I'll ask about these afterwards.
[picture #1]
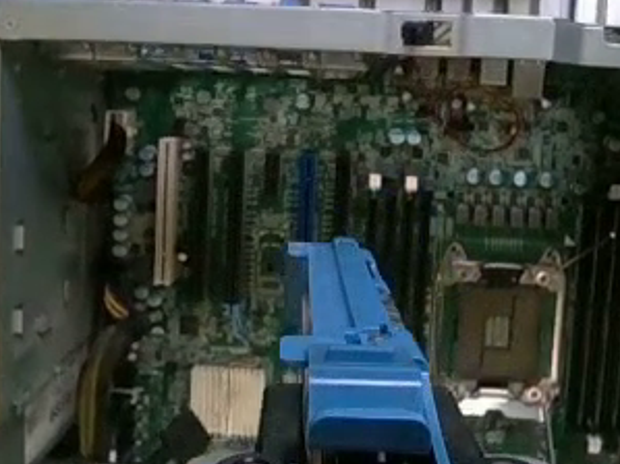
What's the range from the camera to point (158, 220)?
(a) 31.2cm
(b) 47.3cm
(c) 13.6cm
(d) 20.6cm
(b) 47.3cm
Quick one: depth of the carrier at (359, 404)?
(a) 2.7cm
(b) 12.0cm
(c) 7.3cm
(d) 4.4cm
(b) 12.0cm
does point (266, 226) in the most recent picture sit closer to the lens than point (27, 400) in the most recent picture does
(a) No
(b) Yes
(a) No
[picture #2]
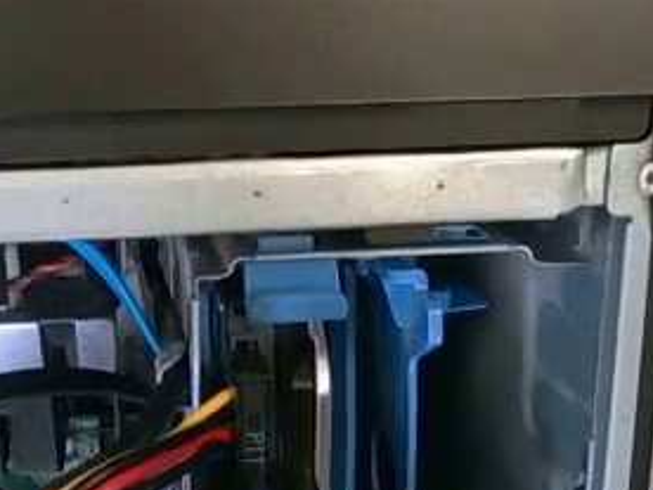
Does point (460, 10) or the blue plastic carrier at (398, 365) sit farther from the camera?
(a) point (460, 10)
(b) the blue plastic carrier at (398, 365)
(b) the blue plastic carrier at (398, 365)
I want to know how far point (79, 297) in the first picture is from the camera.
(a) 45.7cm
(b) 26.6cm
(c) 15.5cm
(a) 45.7cm
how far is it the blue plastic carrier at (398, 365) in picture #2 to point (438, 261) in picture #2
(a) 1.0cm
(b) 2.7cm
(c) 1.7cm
(b) 2.7cm
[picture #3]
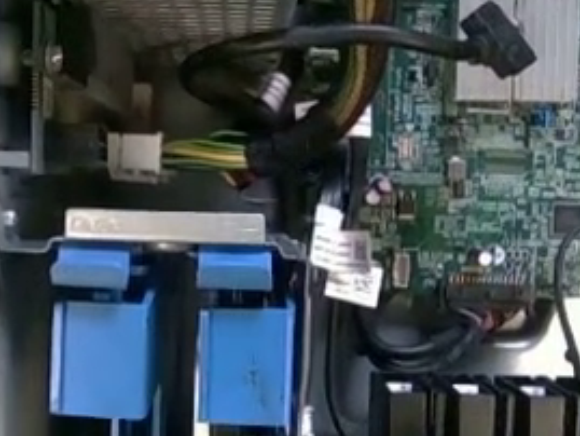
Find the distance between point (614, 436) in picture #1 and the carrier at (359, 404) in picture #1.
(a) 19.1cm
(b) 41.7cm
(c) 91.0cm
(b) 41.7cm
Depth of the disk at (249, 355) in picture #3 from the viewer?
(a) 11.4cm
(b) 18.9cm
(b) 18.9cm
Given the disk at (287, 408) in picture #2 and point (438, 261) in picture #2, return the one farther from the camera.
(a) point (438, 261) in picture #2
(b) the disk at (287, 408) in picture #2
(a) point (438, 261) in picture #2
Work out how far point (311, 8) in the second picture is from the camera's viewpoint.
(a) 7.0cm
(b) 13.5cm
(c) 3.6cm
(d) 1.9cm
(b) 13.5cm
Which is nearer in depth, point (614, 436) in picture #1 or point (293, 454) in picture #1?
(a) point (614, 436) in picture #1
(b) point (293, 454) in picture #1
(b) point (293, 454) in picture #1
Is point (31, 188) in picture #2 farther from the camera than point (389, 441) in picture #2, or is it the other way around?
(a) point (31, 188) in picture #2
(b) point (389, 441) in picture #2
(b) point (389, 441) in picture #2
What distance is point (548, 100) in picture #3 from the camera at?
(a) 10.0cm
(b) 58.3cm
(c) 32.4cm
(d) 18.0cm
(c) 32.4cm
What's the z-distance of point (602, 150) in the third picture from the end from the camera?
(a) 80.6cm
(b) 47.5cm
(b) 47.5cm
